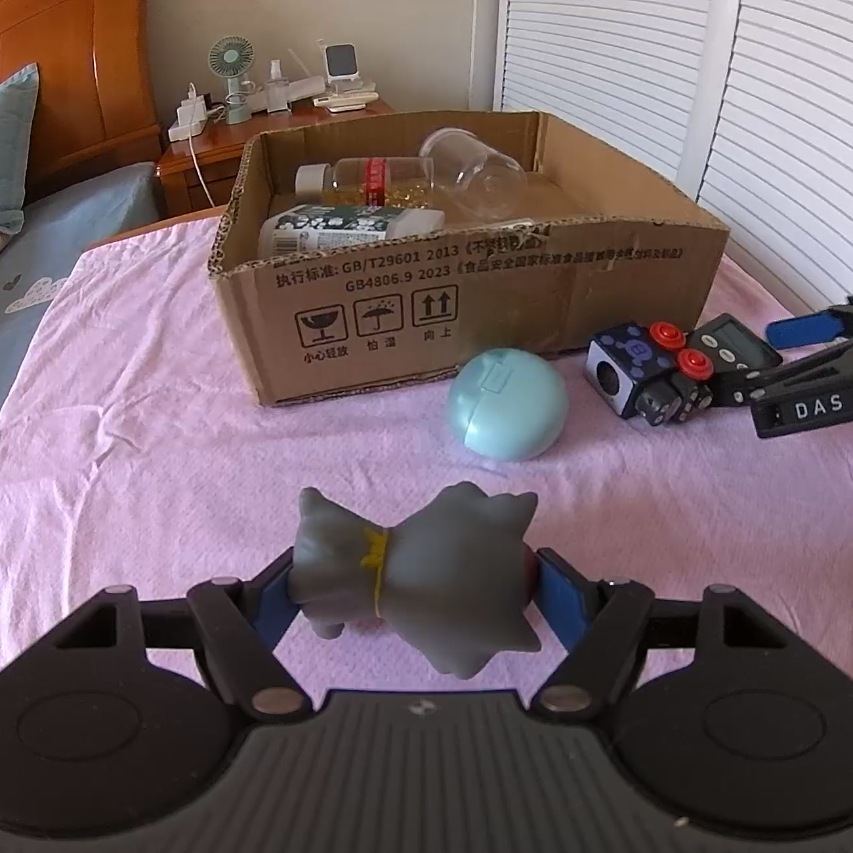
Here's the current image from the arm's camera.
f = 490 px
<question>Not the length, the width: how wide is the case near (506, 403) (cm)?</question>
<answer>Close to 5.1cm.</answer>
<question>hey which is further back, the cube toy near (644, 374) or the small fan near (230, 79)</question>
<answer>The small fan is farther.</answer>
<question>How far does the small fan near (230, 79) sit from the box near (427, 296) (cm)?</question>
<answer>About 99.3cm, straight-line.</answer>
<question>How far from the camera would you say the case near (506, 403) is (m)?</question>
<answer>It's about 0.198m away.</answer>
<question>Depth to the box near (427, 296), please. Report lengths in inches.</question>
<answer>Depth: 7.8in.</answer>
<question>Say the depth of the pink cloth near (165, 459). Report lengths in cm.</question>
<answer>The camera is 20.6cm from the pink cloth near (165, 459).</answer>
